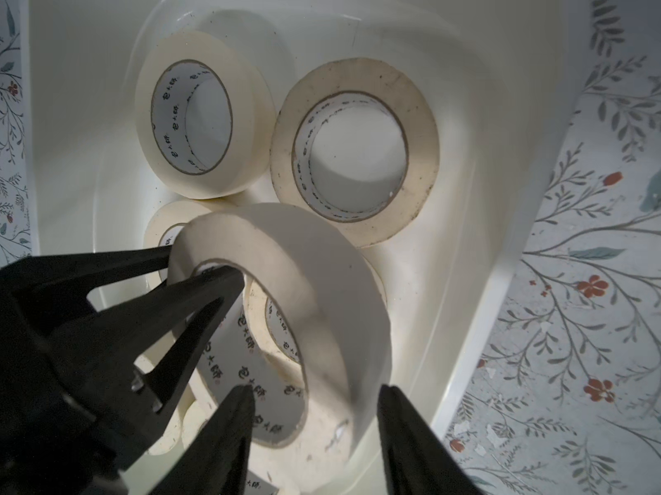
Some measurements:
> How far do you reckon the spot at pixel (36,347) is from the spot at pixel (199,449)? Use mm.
Roughly 67mm in a straight line.
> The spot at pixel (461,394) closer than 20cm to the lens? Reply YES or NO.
YES.
